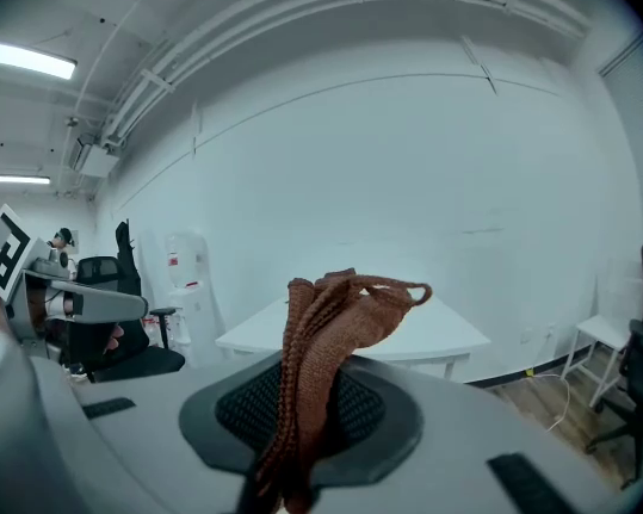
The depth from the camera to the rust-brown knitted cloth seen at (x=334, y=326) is 8 centimetres.
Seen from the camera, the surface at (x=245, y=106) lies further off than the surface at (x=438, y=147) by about 32 centimetres.
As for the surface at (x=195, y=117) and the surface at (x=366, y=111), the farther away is the surface at (x=195, y=117).
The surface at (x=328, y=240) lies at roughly 110 centimetres from the camera.
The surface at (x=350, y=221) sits 106 centimetres from the camera.
